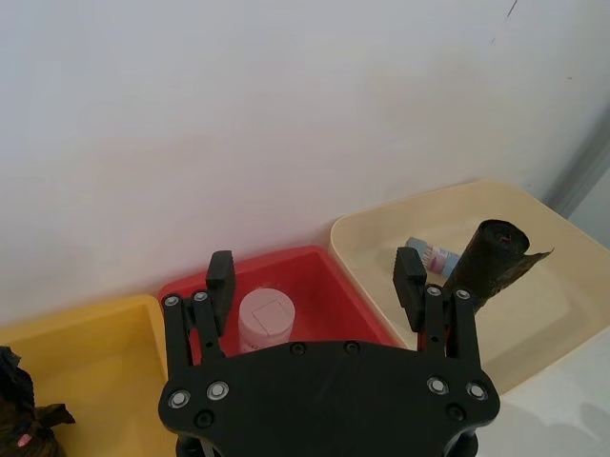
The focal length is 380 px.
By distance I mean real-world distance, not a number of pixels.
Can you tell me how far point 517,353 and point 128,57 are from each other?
1.755ft

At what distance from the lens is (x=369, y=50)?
32.8 centimetres

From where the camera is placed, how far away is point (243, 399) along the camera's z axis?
3.98 inches

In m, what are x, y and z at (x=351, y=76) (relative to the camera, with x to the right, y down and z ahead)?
(0.042, -0.137, 0.334)

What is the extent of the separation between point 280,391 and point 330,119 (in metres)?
0.29

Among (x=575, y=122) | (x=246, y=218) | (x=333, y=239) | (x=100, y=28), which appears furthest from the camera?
(x=575, y=122)

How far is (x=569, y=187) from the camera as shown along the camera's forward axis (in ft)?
3.05

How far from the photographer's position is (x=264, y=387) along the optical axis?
10.4 cm

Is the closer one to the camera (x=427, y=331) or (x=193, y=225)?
(x=427, y=331)

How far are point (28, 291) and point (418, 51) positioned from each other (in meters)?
0.39

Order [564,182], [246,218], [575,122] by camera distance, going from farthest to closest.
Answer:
[564,182], [575,122], [246,218]

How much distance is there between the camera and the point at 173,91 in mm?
252

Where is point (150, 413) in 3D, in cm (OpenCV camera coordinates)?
(-13.5, 16.1, 32.6)

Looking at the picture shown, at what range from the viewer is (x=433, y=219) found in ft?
1.92

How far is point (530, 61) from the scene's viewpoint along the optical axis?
0.48m

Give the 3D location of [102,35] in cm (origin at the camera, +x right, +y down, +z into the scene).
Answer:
(-11.4, -11.0, 20.9)

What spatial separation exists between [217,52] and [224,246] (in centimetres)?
18.1

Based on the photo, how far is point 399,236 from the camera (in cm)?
55.9

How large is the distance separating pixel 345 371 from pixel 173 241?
25.7 cm

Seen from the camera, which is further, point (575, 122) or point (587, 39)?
point (575, 122)

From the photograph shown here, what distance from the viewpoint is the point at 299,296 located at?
1.494 ft

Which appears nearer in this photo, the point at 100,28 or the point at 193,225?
the point at 100,28

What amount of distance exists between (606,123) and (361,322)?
0.79m
